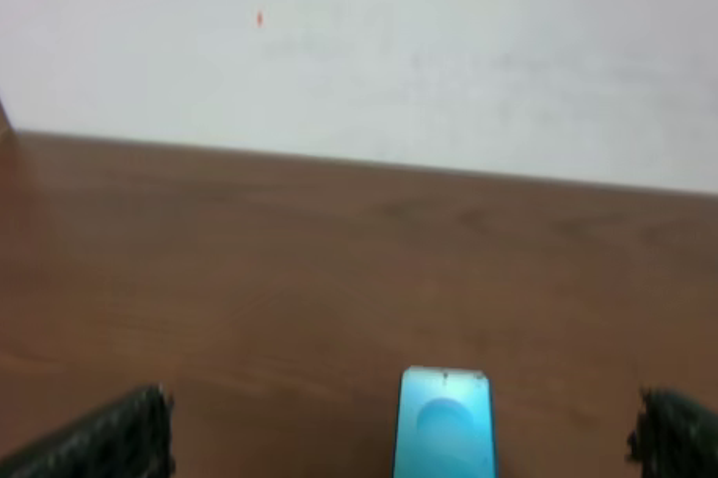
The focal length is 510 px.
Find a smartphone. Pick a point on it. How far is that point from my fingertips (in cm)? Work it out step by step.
Where the fingertips would meet: at (397, 416), depth ≈ 9.5 cm
Smartphone: at (446, 441), depth ≈ 34.9 cm
Ahead = object depth - fingertip depth = 34.9 - 9.5 = 25.4 cm
Right of the fingertips ≈ 3.1 cm
Down from the fingertips ≈ 10.7 cm
Total distance = √(ahead² + right² + down²) = √(25.4² + 3.1² + 10.7²) = 27.7 cm
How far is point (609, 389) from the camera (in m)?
0.403
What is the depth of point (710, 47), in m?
0.550
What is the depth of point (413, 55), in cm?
57.7
